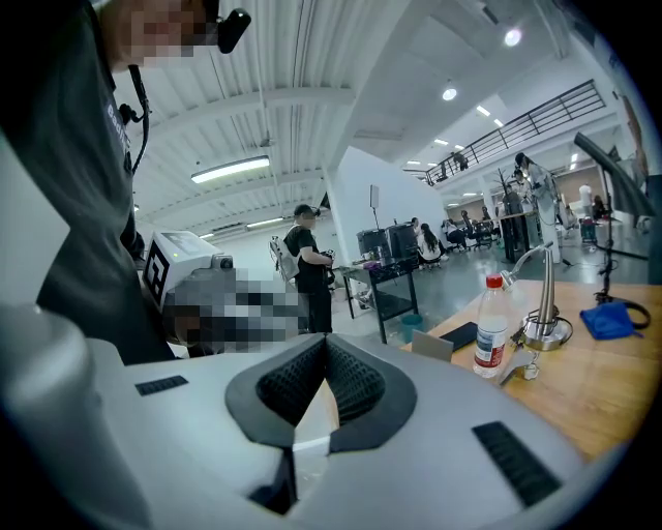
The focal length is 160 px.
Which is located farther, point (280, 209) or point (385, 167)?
point (280, 209)

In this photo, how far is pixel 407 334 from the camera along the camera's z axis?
140.5 centimetres

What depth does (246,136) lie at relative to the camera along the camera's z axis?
1729 mm

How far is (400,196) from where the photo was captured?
359.5cm

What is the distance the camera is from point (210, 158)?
6.132ft

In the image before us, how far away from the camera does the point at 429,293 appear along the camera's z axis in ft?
7.08

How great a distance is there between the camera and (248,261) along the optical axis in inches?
173.30

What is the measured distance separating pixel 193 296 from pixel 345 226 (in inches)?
124.73

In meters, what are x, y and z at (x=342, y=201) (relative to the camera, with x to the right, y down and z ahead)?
(0.261, -1.273, 3.138)

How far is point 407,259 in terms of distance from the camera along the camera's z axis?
59.70 inches

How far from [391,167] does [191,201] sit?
16.348 feet

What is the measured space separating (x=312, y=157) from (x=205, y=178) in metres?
1.97

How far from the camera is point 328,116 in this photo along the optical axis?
5.764ft

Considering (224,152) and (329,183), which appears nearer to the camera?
(224,152)

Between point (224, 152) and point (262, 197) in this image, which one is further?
point (262, 197)

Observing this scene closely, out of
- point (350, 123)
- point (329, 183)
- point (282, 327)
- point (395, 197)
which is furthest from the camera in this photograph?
point (395, 197)

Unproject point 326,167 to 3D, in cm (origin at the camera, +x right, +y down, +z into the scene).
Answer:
(-8.3, -194.8, 291.9)

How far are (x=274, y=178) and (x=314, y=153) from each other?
97.3 cm

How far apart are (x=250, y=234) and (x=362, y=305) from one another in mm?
3844

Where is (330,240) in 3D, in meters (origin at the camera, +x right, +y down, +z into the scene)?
(0.002, -0.628, 4.522)

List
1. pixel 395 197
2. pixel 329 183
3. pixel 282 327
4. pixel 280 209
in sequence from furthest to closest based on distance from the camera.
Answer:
1. pixel 280 209
2. pixel 395 197
3. pixel 329 183
4. pixel 282 327

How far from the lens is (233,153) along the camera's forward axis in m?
1.97

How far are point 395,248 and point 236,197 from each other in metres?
4.09
